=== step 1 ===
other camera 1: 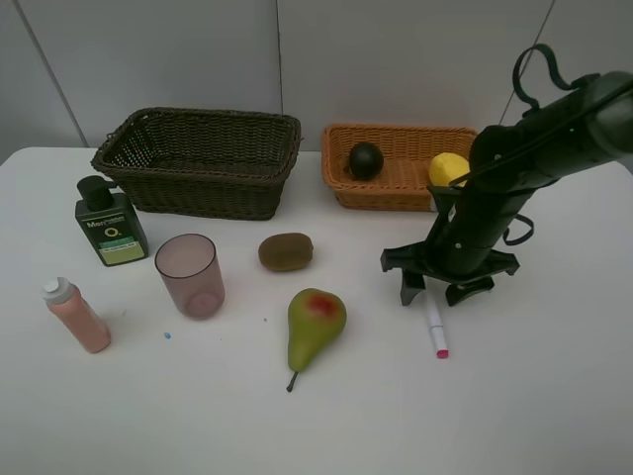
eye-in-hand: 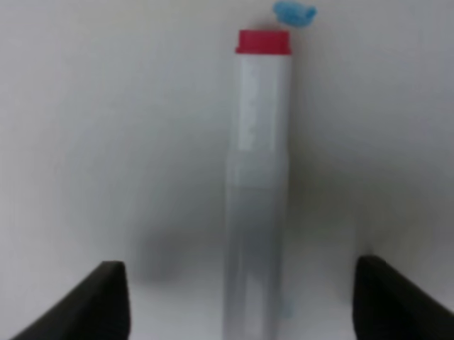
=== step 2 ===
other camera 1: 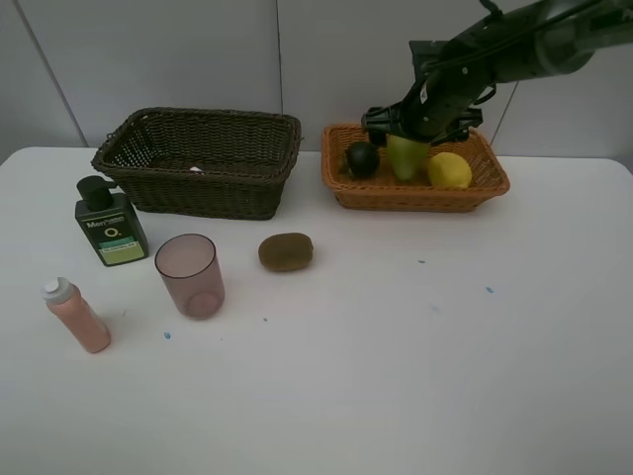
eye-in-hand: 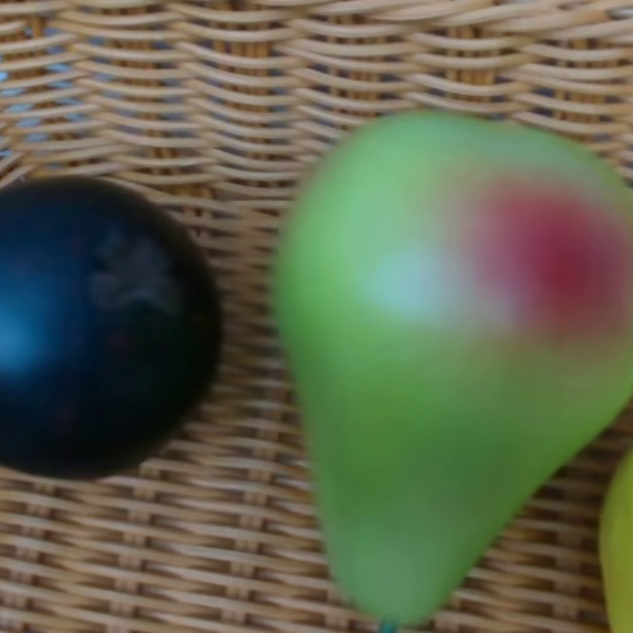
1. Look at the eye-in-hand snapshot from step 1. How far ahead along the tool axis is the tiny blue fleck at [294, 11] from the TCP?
22 millimeters
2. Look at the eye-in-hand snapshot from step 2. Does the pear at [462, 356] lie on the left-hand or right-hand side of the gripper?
right
